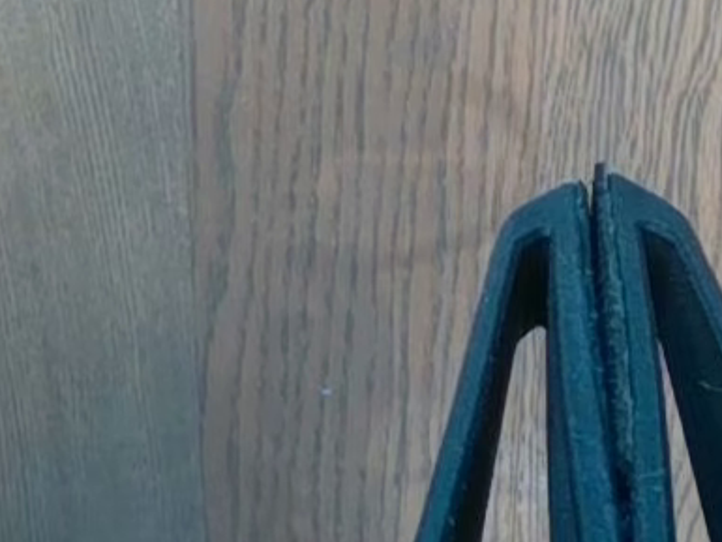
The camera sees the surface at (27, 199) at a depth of 45.4 cm.
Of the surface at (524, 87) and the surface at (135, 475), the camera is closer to the surface at (524, 87).
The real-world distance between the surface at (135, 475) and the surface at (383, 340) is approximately 11.7 cm.
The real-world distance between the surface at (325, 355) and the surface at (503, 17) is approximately 14.2 cm.
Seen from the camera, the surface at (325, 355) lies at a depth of 45.6 cm.
